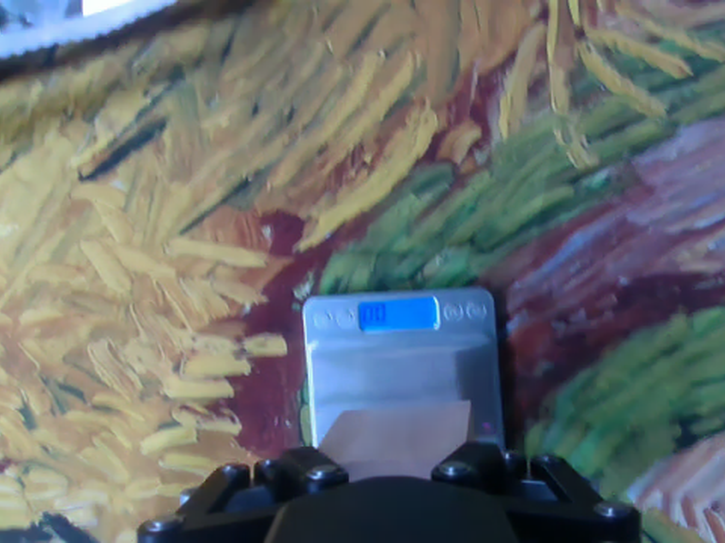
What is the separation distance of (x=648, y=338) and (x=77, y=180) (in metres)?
0.319

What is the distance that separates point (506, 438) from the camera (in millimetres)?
363

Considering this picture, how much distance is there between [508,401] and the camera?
361mm

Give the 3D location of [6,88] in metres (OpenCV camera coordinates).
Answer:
(-0.185, -0.096, 0.369)

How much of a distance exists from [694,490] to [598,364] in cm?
8.3

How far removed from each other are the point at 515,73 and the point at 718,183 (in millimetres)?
118

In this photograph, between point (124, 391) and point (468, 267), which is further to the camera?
point (124, 391)

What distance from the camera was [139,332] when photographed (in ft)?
1.262

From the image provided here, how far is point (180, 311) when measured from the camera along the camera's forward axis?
0.381 metres

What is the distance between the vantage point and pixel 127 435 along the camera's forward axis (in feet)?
1.277

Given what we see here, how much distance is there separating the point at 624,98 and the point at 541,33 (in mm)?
55

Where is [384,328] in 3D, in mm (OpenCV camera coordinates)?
(12, 30, 357)

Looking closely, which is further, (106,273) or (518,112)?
(106,273)

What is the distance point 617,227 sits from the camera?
0.349 metres

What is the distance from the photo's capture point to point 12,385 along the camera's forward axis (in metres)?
0.397

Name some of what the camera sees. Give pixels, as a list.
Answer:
- block (396, 432)

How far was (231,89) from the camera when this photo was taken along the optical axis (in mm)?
371
